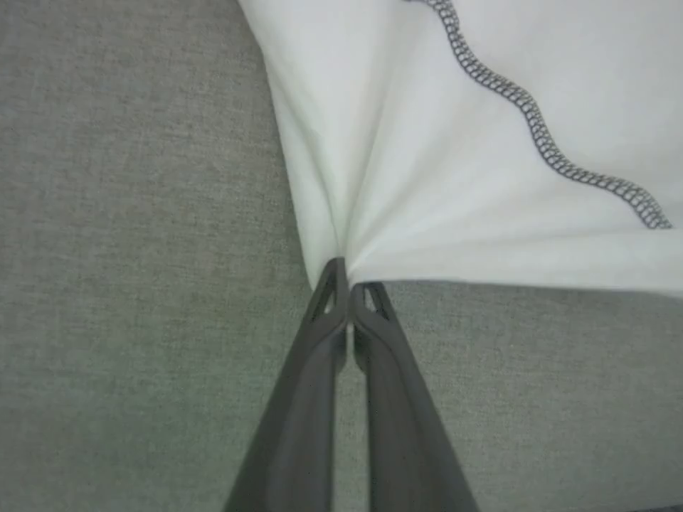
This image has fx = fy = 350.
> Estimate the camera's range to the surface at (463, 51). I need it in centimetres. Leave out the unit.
14.5
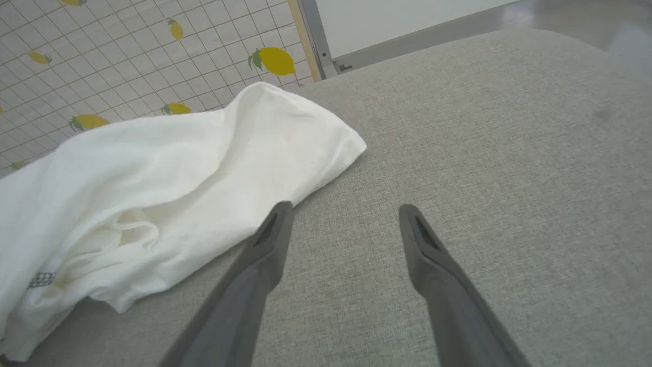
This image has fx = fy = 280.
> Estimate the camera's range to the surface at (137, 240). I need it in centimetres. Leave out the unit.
18.0
